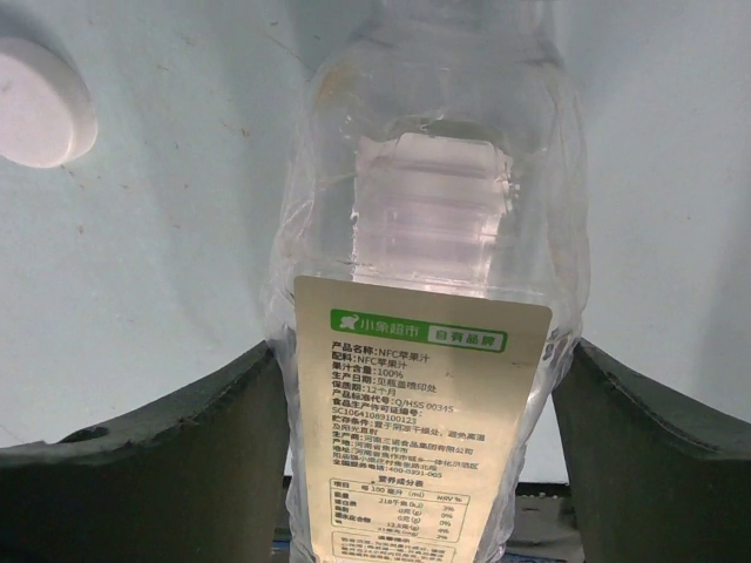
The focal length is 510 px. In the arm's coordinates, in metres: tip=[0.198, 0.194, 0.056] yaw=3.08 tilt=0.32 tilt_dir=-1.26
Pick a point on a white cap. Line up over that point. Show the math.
White cap: pixel (20, 94)
Spot straight below the gripper: (425, 342)
Gap right in the image ≈ -0.136 m
Gap up in the image ≈ 0.061 m
Image right, in the arm's axes = (cos(yaw), sin(yaw)) = (cos(3.08), sin(3.08)) = (-0.998, 0.062)
Image up, in the arm's axes = (-sin(yaw), cos(yaw)) = (-0.062, -0.998)
Move = gap right × image right + gap up × image up = -0.136 × (-0.998, 0.062) + 0.061 × (-0.062, -0.998) = (0.132, -0.069) m
Target = tip + move = (0.198, 0.194) + (0.132, -0.069) = (0.330, 0.125) m
Length of the move = √(0.132² + (-0.069)²) = 0.149 m
Lined up to begin with (within 0.02 m)? 0.149 ≥ 0.02, so no
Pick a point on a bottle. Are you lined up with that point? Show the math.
Bottle: pixel (477, 173)
Spot straight below the gripper: (425, 342)
Gap right in the image ≈ 0.013 m
Gap up in the image ≈ 0.056 m
Image right, in the arm's axes = (cos(yaw), sin(yaw)) = (cos(3.08), sin(3.08)) = (-0.998, 0.062)
Image up, in the arm's axes = (-sin(yaw), cos(yaw)) = (-0.062, -0.998)
Move = gap right × image right + gap up × image up = 0.013 × (-0.998, 0.062) + 0.056 × (-0.062, -0.998) = (-0.016, -0.055) m
Target = tip + move = (0.198, 0.194) + (-0.016, -0.055) = (0.182, 0.139) m
Length of the move = √((-0.016)² + (-0.055)²) = 0.057 m
Lined up (within 0.02 m)? 0.057 ≥ 0.02, so no
